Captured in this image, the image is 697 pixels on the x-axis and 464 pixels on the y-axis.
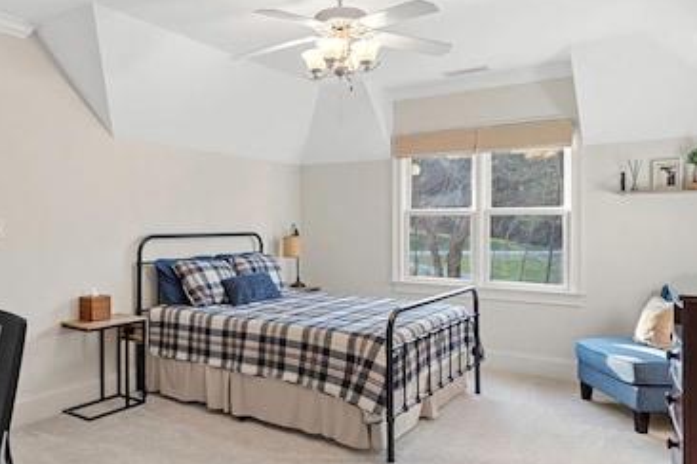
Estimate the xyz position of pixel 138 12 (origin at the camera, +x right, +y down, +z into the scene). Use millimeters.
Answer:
(-1319, -1375, 3505)

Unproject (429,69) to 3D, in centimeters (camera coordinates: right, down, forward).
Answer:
(64, -135, 500)

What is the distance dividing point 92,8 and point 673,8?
321 centimetres

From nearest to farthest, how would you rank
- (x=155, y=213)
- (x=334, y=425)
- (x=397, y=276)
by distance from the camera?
(x=334, y=425) < (x=155, y=213) < (x=397, y=276)

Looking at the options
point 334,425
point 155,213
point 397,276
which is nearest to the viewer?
point 334,425

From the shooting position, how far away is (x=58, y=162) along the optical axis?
12.3ft

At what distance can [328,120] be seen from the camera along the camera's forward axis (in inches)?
233

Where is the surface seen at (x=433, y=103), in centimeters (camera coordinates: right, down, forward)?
(76, -120, 564)

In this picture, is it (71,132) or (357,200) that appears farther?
(357,200)

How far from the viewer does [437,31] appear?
159 inches

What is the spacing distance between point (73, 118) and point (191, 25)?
3.43ft

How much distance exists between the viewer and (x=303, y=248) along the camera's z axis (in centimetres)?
639

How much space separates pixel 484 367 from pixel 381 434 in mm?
2187

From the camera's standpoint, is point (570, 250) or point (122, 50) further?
point (570, 250)

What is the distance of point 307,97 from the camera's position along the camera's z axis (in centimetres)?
562

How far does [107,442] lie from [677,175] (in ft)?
14.5

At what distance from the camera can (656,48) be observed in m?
4.38

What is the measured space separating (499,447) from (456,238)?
2.48 m

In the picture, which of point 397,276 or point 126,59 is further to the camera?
point 397,276

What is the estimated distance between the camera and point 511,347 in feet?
17.5

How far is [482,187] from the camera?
5.54 m

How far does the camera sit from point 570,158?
5.16 metres

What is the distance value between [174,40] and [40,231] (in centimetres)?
160
